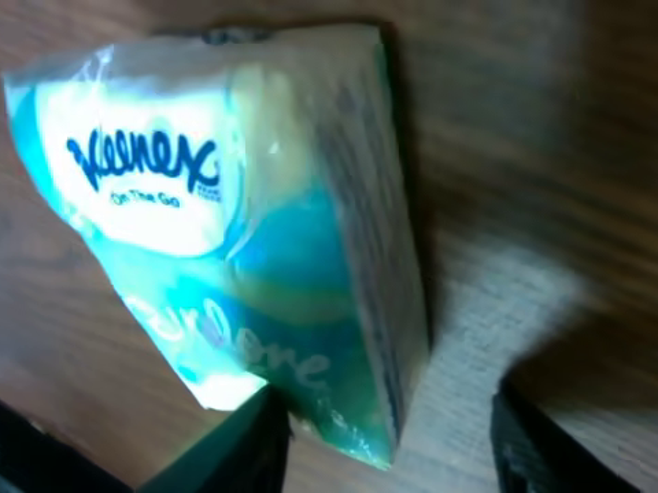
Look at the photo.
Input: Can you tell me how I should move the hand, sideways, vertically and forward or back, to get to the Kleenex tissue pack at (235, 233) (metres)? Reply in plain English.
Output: My fingers reach the Kleenex tissue pack at (235, 233) once I move 0.022 m left, 0.047 m up and 0.015 m back.
